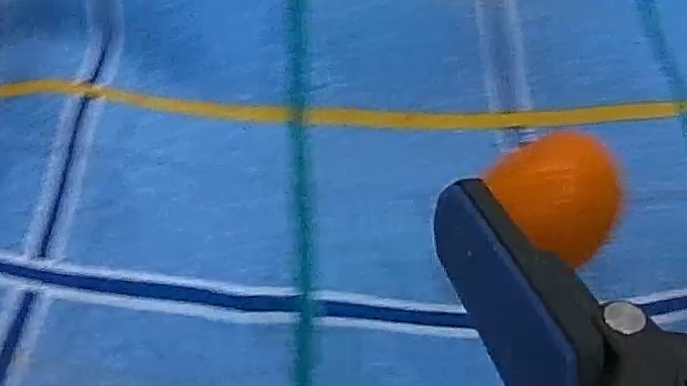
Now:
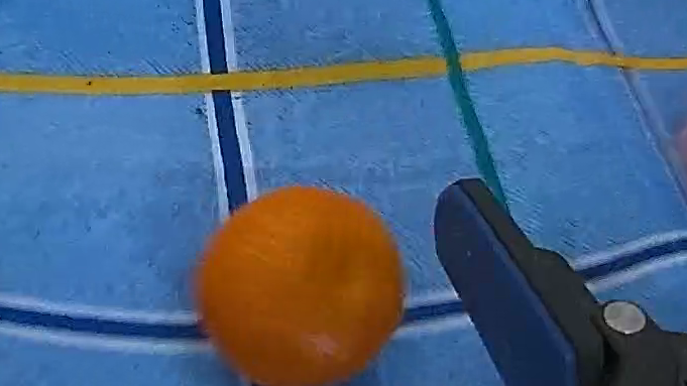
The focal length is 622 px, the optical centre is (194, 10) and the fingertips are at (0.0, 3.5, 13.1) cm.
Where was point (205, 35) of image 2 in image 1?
[493, 80]
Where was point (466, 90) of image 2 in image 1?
out of view
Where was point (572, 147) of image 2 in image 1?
out of view
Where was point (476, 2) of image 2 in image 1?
out of view
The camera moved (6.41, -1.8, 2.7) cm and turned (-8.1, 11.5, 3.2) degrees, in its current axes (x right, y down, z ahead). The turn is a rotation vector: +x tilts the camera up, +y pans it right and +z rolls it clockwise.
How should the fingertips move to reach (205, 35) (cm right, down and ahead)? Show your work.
In image 1: (493, 80)
Lens distortion: too large to triangulate
Estimated depth ≈ 19.9 cm
Right of the camera = (x - centre x) · depth / focal length = (205 - 194) · 19.9 / 622 = 0.4 cm
Down from the camera = (y - centre y) · depth / focal length = (35 - 10) · 19.9 / 622 = 0.8 cm
From the fingertips = (right, down, depth) - fingertips = (0.4, 0.8, 19.9) - (0.0, 3.5, 13.1) = (0.4, -2.7, 6.8) cm
Between the fingers? no
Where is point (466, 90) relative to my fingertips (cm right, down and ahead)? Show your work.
In image 1: out of view, so can't triangulate
Estimated depth ≈ 18.7 cm
Right of the camera ≈ 8.8 cm
Down from the camera ≈ 2.6 cm
From the fingertips = (right, down, depth) - fingertips = (8.8, 2.6, 18.7) - (0.0, 3.5, 13.1) = (8.8, -0.9, 5.6) cm
Between the fingers? no
